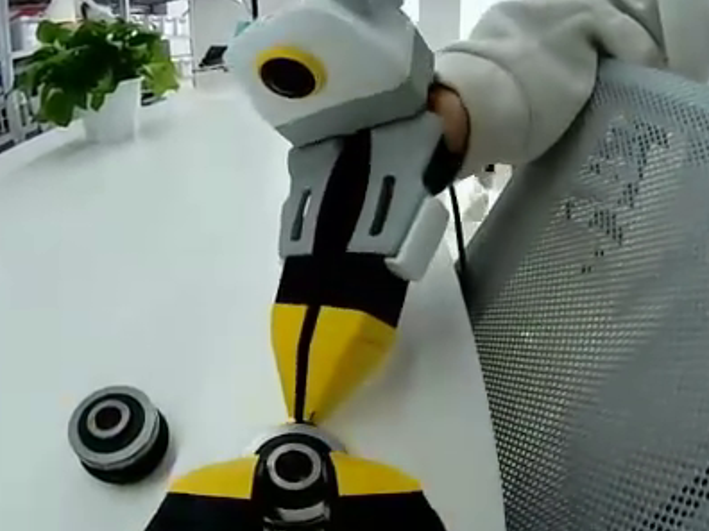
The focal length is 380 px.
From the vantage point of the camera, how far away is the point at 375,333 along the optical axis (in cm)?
14.1

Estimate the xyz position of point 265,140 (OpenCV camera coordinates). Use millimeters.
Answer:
(-143, -209, 592)

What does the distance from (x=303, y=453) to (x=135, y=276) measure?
0.199m

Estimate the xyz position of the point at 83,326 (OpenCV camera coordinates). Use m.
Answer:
(-0.173, 0.037, 0.196)

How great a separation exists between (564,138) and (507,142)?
0.055m

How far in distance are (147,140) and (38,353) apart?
602mm

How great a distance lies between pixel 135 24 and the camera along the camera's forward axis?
598mm

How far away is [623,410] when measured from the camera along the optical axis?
0.426ft

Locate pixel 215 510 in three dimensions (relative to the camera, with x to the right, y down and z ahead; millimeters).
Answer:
(-31, 56, 69)

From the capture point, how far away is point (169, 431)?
144mm

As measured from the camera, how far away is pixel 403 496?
81 millimetres

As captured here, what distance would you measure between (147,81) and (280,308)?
0.750m

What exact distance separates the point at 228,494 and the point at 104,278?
0.233m

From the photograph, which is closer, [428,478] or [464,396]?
[428,478]

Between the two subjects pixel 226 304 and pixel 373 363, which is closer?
pixel 373 363

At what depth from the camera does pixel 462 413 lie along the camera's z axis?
0.542ft

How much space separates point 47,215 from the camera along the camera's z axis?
0.345m

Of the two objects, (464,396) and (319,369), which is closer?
(319,369)

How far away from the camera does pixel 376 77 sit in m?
0.134

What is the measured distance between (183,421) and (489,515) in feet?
0.461

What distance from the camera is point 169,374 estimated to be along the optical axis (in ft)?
0.568
